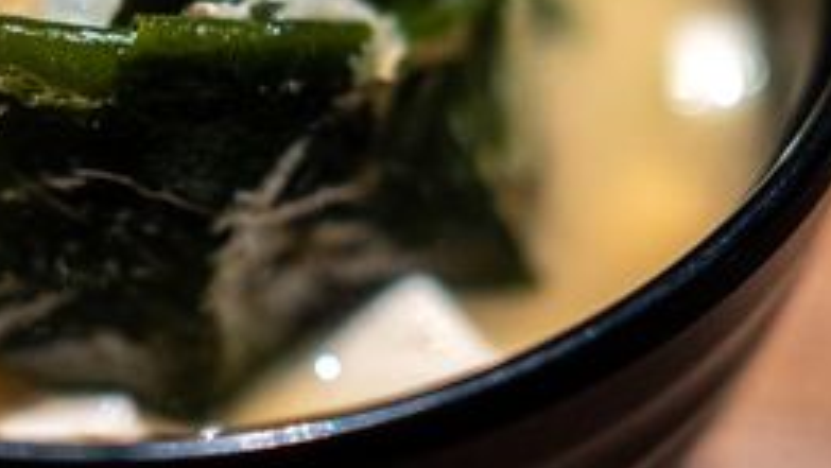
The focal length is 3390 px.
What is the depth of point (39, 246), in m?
0.221
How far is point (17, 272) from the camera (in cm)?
22.2
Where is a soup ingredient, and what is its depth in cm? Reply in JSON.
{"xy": [148, 78], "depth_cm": 21.1}
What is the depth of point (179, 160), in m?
0.215
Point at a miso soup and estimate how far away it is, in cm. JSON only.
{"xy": [568, 71], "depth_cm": 25.8}
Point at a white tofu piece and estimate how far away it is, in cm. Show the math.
Location: (374, 358)
Edge pixels: (234, 412), (469, 319)
Apparent size = sqrt((469 - 234)^2 + (412 - 319)^2) = 253 px
Physical size ≈ 1.7 cm
Distance = focal length * physical size / apparent size = 3390 * 1.7 / 253 = 22.8 cm
